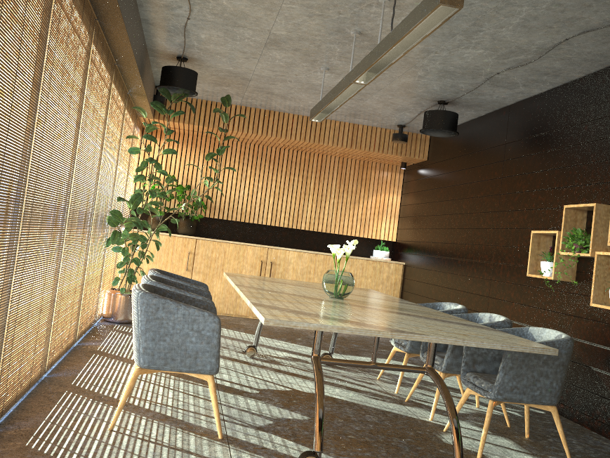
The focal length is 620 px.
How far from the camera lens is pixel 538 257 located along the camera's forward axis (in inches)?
267

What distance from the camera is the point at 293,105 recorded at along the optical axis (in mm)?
9620

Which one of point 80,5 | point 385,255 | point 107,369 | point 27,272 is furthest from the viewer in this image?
point 385,255

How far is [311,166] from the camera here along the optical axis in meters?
11.5

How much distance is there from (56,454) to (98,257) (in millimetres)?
4207

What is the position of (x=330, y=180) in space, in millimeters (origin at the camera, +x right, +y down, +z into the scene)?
(467, -907, 11557)

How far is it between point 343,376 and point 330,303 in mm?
2086

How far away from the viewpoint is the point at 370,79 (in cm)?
549

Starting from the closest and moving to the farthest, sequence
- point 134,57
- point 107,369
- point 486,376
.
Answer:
1. point 486,376
2. point 107,369
3. point 134,57

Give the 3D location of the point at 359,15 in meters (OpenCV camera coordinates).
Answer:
(0.49, -1.94, 5.62)

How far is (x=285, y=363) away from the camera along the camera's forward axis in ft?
23.4

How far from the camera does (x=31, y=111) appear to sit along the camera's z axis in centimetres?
368

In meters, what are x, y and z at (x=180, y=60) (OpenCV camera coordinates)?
(-1.57, -2.11, 7.74)

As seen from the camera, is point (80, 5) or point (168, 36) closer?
point (80, 5)

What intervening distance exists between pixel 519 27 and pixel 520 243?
9.32ft

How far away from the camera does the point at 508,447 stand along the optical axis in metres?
4.94

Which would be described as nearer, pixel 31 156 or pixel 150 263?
pixel 31 156

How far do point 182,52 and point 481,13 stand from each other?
3693 mm

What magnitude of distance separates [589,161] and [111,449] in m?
5.19

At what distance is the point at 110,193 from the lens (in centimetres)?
775

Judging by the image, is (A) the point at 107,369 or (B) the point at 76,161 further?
(A) the point at 107,369

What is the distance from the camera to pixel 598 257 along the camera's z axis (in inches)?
224

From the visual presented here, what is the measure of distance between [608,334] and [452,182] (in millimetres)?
4191
